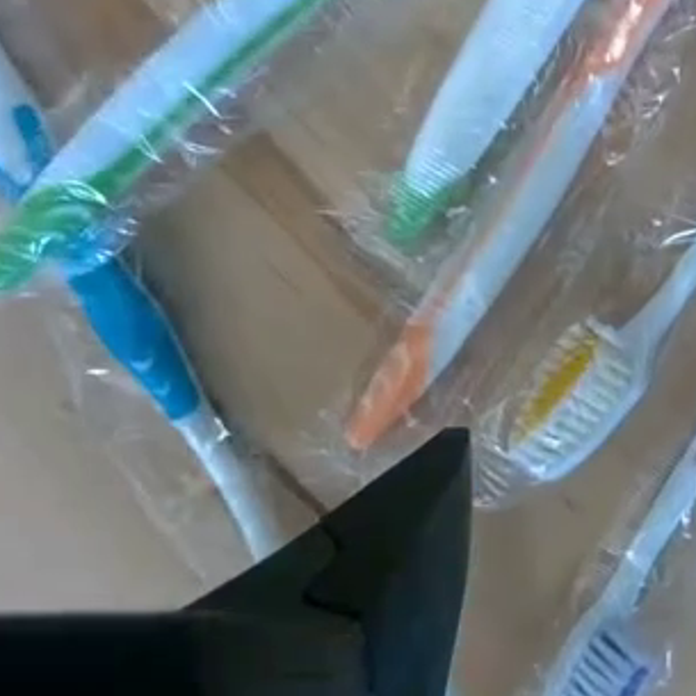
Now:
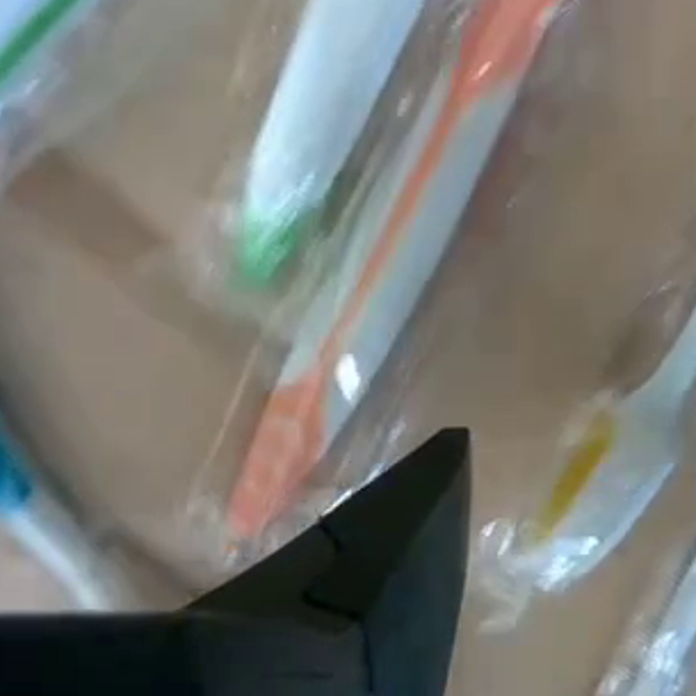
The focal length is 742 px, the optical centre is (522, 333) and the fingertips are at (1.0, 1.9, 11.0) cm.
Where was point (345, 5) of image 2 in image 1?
[504, 26]
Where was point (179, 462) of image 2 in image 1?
[315, 385]
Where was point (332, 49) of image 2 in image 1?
[488, 60]
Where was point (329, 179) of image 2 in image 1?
[470, 163]
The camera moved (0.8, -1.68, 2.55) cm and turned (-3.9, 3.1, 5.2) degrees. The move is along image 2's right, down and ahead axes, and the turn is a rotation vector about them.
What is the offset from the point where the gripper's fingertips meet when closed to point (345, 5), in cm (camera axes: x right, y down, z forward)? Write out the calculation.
In image 1: (504, 26)
Lens distortion: small
Corrected for the turn = (504, 26) rotated by (3.9, -3.1, -5.2) degrees = (431, -31)
Parallax in x = 431 - 345 = 86 px
Pixels from centre = 431 - 522 = -91 px
Depth = (focal length * move right - pixels from centre * move ahead) / parallax = (742 * 0.8 - (-91) * 2.55) / 86 = (593.6 - (-232.05)) / 86 = 825.65 / 86 = 9.6 cm
Right of the camera = (x - centre x) * depth / focal length = (345 - 522) * 9.6 / 742 = -2.3 cm
Down from the camera = (y - centre y) * depth / focal length = (5 - 333) * 9.6 / 742 = -4.2 cm
Offset = (right, down, depth) - fingertips = (-2.3, -4.2, 9.6) - (1.0, 1.9, 11.0) = (-3.3, -6.1, -1.4) cm
Between the fingers? no
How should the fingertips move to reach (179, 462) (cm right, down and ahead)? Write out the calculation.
In image 1: (315, 385)
Lens distortion: small
Corrected for the turn = (315, 385) rotated by (3.9, -3.1, -5.2) degrees = (275, 356)
Parallax in y = 356 - 462 = -106 px
Pixels from centre = 356 - 333 = 23 px
Depth = (focal length * move down - pixels from centre * move ahead) / parallax = (742 * (-1.68) - 23 * 2.55) / (-106) = (-1246.56 - 58.65) / (-106) = -1305.21 / (-106) = 12.3 cm
Right of the camera = (x - centre x) * depth / focal length = (179 - 522) * 12.3 / 742 = -5.7 cm
Down from the camera = (y - centre y) * depth / focal length = (462 - 333) * 12.3 / 742 = 2.1 cm
Offset = (right, down, depth) - fingertips = (-5.7, 2.1, 12.3) - (1.0, 1.9, 11.0) = (-6.7, 0.2, 1.3) cm
Between the fingers? no
